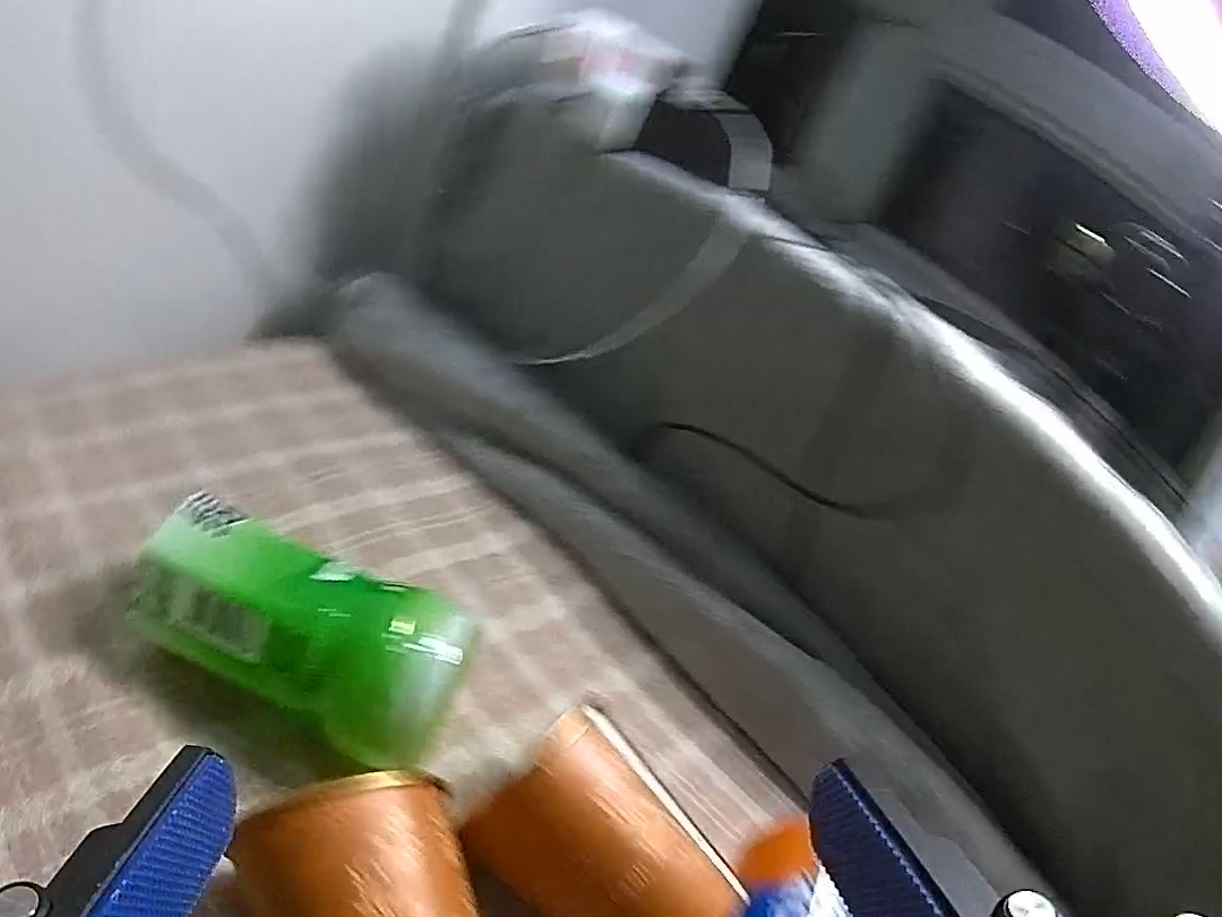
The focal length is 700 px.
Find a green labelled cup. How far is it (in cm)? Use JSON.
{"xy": [358, 654], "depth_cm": 21.6}
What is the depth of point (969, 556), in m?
0.265
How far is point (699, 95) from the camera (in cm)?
35.2
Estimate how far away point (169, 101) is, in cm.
31.6
